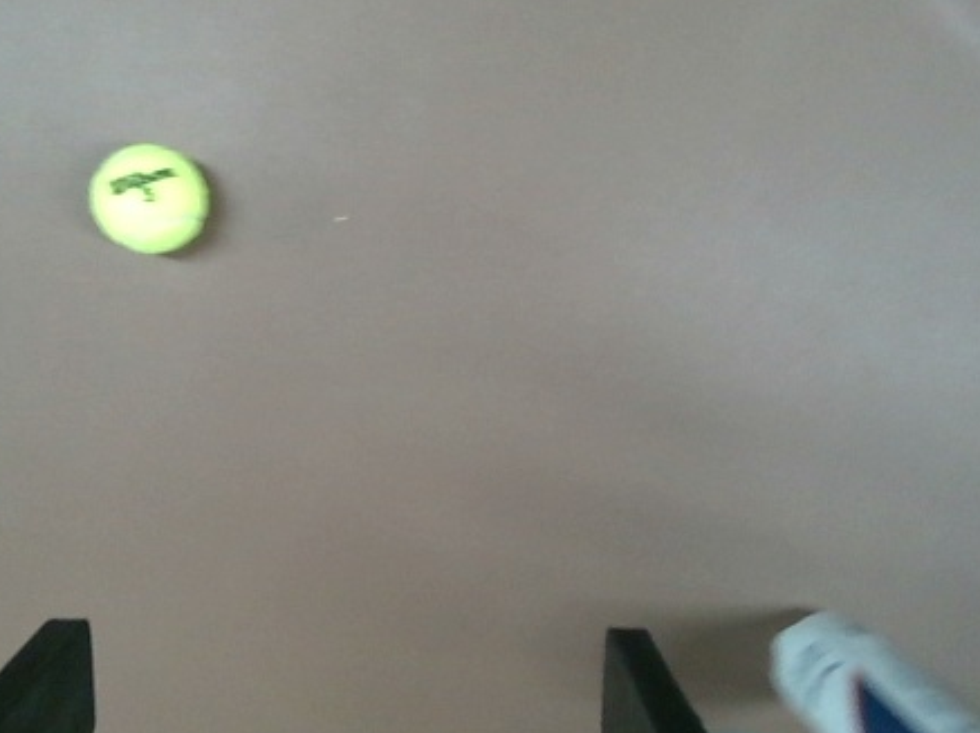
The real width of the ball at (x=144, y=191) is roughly 0.07 meters.
